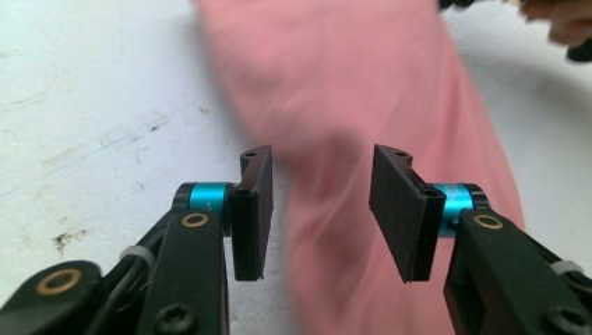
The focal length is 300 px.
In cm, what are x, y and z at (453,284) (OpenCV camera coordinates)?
(3.8, 2.9, 7.3)

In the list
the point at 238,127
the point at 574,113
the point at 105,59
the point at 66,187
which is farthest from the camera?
the point at 574,113

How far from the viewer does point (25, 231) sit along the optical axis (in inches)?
5.41

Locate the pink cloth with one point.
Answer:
[362,105]

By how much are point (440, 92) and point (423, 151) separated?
63 mm

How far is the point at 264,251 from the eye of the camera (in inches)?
3.44

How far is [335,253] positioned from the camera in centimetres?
14.4

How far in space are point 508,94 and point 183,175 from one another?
0.275m

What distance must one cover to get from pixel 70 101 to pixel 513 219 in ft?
0.922

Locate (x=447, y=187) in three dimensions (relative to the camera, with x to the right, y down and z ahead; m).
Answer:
(0.042, 0.006, 0.083)

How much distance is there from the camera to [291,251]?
145 mm

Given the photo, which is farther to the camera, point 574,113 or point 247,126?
point 574,113

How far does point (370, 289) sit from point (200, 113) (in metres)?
0.143

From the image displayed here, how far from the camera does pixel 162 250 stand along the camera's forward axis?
6.1 cm

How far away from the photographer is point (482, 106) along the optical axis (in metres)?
0.245

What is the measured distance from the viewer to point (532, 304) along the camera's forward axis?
49mm

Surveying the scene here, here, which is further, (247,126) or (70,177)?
(247,126)

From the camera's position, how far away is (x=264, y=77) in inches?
8.26
